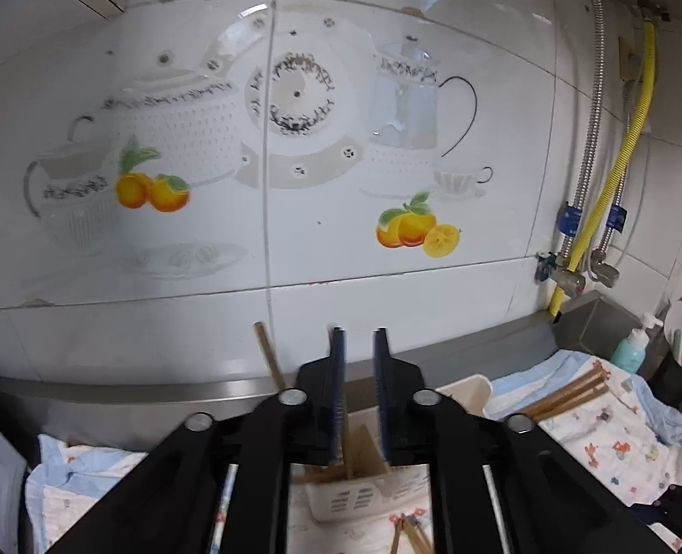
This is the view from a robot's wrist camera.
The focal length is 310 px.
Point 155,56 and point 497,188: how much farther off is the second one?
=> 147 millimetres.
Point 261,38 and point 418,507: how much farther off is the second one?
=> 103 millimetres.
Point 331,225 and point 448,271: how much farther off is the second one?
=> 67 millimetres.
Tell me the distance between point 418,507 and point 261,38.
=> 477 millimetres.
